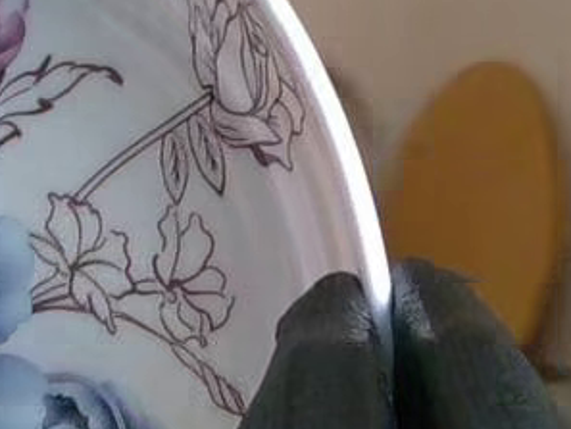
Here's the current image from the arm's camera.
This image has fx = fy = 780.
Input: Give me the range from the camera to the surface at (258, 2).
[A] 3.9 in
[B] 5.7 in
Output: A
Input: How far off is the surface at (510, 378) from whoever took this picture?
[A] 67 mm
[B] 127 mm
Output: A
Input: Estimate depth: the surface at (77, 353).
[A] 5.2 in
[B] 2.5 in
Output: A
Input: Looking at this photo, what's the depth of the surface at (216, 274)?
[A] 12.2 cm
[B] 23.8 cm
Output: A
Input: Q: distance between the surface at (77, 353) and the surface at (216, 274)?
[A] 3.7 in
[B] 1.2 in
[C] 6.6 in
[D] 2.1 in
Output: B
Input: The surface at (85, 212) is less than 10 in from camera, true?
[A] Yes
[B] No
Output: A
